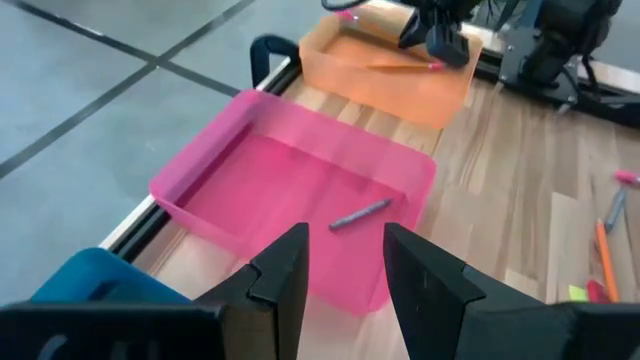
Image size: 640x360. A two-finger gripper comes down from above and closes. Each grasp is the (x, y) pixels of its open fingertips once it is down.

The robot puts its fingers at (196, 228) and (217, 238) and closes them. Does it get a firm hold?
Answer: No

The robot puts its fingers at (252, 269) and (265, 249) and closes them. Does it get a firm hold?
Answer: Yes

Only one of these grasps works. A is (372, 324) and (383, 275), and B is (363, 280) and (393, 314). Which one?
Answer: B

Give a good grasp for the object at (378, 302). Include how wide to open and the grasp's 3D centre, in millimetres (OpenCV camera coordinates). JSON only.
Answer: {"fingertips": [[362, 292], [394, 303]], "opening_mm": 34, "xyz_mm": [58, 118, 331]}

